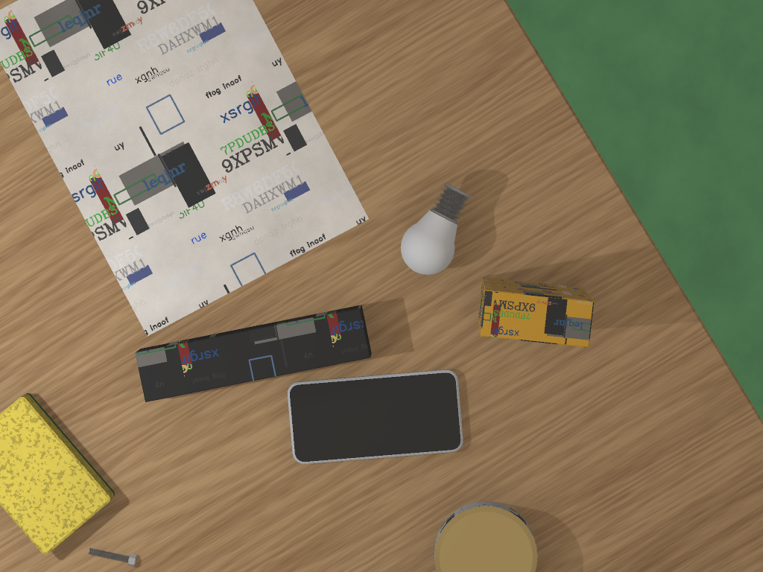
> Please determine how far apart the bulb seen at (434, 234) and the point at (235, 374) are. I need it in cm. A rough figure will do. Number only.
20
> Estimate depth: the point at (235, 374). I need it in cm. A rough figure will do. Number only.
209
> Tell me the distance from the viewpoint to the bulb seen at (434, 234). I need it in cm. A rough figure will do. Number only.
208
> Need depth of the box seen at (535, 312) from the camera. I need it in cm. A rough figure will do. Number only.
196
> I want to know how far the bolt seen at (115, 556) is from the point at (433, 440). I need it in cm. A rough figure will do. Number only.
28
> How far back from the lens is the bolt seen at (115, 556) in cm? A rough figure will do. Number only.
214
